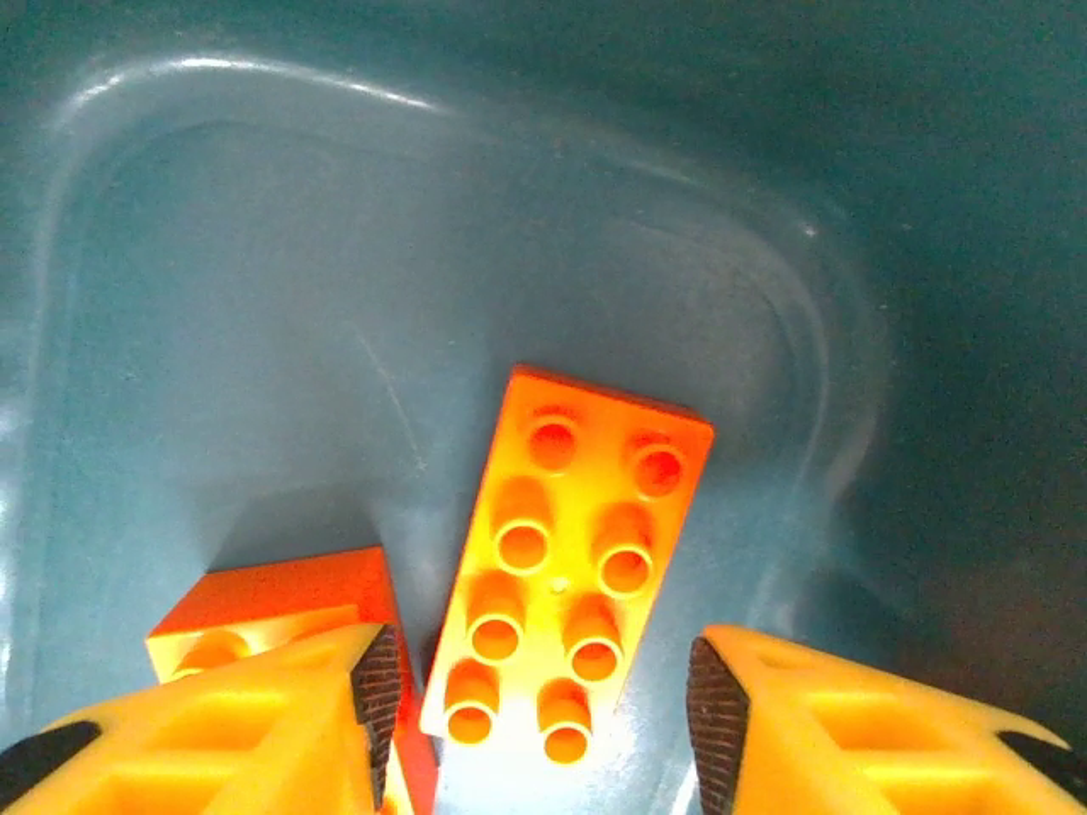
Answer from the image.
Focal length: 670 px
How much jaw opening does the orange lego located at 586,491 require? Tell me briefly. The orange lego located at 586,491 measures 3.1cm across.
